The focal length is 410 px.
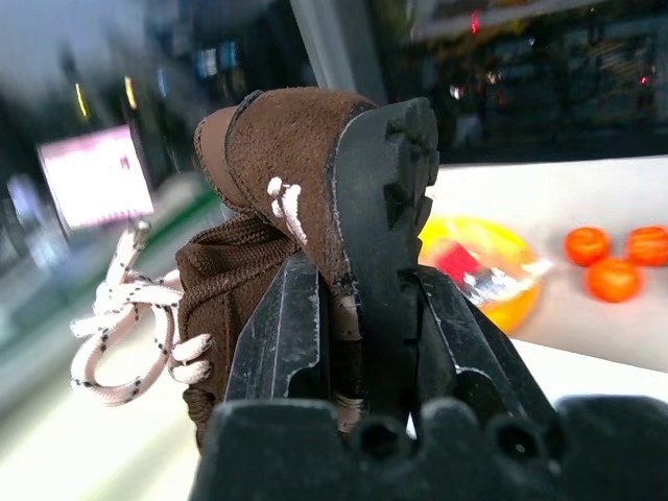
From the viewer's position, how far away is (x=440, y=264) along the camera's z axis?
1.434 ft

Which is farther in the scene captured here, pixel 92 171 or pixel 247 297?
pixel 92 171

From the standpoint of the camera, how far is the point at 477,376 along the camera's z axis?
0.06m

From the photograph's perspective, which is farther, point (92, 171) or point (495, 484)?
point (92, 171)

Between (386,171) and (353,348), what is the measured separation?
0.111ft

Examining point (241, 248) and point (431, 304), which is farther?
point (241, 248)

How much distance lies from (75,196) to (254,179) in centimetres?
97.7

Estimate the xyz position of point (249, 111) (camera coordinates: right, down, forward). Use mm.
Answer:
(-20, -36, 105)

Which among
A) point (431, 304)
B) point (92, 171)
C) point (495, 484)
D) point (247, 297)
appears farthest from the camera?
point (92, 171)

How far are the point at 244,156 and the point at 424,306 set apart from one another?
55 mm

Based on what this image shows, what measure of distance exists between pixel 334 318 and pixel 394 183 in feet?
0.09

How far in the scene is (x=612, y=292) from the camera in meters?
0.38

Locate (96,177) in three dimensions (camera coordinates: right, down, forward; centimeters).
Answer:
(-50.3, -15.6, 88.6)

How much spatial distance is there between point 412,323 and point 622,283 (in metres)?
0.40

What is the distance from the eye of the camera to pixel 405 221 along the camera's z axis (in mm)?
78

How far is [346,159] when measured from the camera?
0.08 m

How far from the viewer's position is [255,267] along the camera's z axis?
0.12 m

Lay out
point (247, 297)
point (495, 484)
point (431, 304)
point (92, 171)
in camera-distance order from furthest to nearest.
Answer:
point (92, 171) → point (247, 297) → point (431, 304) → point (495, 484)

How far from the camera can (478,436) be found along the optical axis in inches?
2.27

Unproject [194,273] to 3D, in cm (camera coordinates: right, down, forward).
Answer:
(-3.9, 0.7, 11.9)

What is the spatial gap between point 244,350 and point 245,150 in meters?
0.05

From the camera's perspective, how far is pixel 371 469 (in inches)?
2.04

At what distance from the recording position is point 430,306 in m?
0.07
